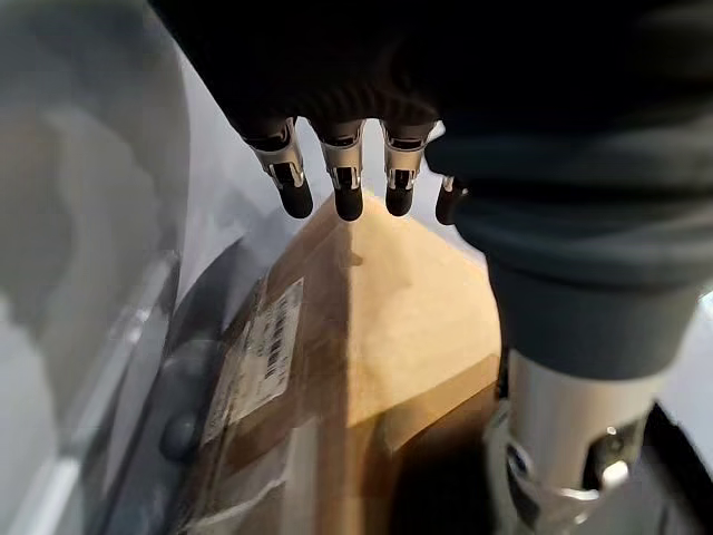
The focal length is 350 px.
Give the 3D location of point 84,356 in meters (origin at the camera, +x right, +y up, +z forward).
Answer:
(-0.103, -0.025, 0.129)

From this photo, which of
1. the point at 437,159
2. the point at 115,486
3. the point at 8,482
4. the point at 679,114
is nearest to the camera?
the point at 679,114

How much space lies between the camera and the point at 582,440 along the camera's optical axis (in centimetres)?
6.6

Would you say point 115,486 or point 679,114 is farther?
point 115,486

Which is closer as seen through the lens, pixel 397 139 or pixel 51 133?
pixel 51 133

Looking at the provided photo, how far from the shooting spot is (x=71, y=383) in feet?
0.411

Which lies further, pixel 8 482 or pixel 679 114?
pixel 8 482

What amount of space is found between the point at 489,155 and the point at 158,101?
134 mm

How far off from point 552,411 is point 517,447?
15 mm

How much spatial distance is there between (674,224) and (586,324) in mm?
18

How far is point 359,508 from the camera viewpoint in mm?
101

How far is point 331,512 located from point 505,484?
0.050 m

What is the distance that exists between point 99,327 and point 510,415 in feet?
0.478

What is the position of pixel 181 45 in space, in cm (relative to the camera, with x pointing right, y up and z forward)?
(-3.9, 5.2, 7.5)

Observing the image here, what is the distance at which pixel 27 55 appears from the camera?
7.4 centimetres

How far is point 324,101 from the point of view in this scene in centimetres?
7.9

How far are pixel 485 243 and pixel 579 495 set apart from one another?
0.186 feet

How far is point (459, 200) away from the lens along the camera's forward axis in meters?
0.068

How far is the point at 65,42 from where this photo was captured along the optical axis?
3.28 inches

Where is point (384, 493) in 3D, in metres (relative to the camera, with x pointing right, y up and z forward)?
(0.006, -0.064, 0.109)

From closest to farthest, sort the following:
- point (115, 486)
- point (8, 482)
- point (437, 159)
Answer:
point (437, 159), point (8, 482), point (115, 486)

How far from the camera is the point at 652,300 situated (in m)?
0.051

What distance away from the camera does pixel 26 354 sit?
100mm
